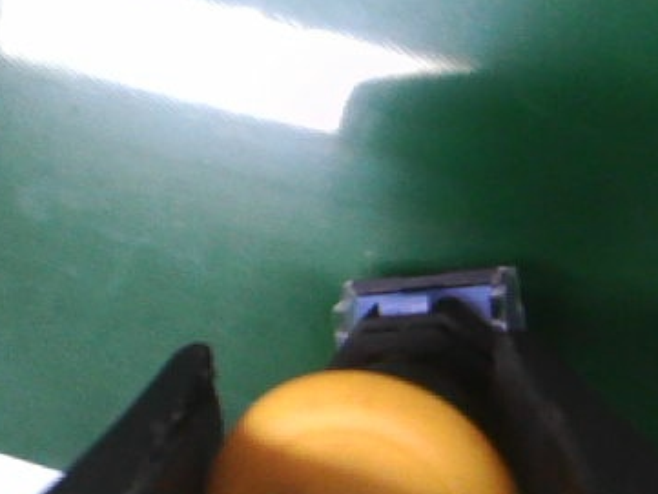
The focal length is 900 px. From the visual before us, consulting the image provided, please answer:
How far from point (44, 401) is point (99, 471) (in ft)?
0.365

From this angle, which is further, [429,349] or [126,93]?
[126,93]

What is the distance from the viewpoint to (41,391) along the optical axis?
0.623ft

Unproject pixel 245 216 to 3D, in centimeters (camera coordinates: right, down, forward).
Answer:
(-1.7, -0.6, 17.9)

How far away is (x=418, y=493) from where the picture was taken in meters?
0.091

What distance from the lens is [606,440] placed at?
0.087m

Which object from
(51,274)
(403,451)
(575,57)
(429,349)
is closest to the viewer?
(403,451)

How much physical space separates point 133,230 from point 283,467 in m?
0.098

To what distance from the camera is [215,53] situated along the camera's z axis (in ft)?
0.572

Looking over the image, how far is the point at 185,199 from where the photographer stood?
0.589ft

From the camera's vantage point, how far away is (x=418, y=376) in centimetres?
10.9

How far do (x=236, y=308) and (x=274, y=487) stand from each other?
9.0 centimetres

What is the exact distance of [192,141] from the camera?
0.178 metres

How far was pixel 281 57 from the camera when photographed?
0.173 metres

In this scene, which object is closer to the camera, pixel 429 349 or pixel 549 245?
pixel 429 349

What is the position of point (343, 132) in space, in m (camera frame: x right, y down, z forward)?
(0.003, -0.022, 0.174)

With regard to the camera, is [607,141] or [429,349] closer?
[429,349]

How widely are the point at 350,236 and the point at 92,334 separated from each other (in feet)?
0.187

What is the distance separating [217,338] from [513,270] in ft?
0.197

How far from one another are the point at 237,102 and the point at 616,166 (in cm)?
7.4

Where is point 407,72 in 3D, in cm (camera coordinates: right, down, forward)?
(1.5, -3.4, 17.0)

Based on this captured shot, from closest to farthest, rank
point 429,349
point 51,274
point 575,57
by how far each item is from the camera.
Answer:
point 429,349 < point 575,57 < point 51,274

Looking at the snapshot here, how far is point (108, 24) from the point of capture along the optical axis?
0.176 metres
